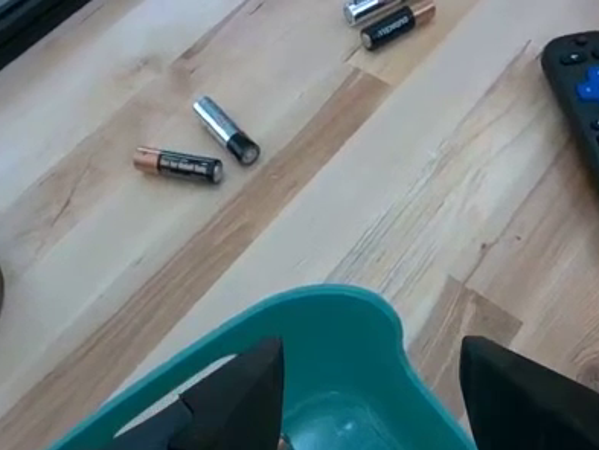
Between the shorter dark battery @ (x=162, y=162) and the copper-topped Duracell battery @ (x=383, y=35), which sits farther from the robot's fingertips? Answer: the copper-topped Duracell battery
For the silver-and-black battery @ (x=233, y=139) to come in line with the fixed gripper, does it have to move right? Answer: yep
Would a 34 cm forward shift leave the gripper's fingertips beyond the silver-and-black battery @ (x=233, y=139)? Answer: yep
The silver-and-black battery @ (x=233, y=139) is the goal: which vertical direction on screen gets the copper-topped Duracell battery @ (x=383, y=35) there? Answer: down
